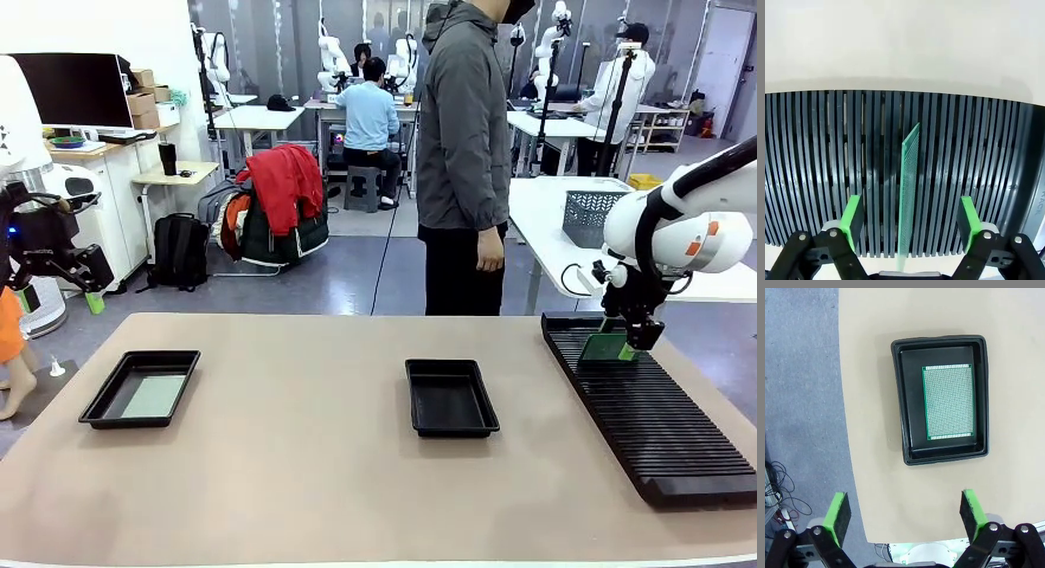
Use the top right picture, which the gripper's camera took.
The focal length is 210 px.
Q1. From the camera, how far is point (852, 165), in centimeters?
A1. Point (852, 165) sits about 17.9 cm away.

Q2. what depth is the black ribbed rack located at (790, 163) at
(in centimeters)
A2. Roughly 17.7 cm from the viewpoint.

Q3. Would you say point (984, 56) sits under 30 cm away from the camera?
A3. Yes.

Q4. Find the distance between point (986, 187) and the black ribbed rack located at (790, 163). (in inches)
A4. ~7.6 in

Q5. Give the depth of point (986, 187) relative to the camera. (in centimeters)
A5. 19.3 cm from the camera.

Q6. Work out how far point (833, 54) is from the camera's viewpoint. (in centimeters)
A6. It's about 17.5 cm away.

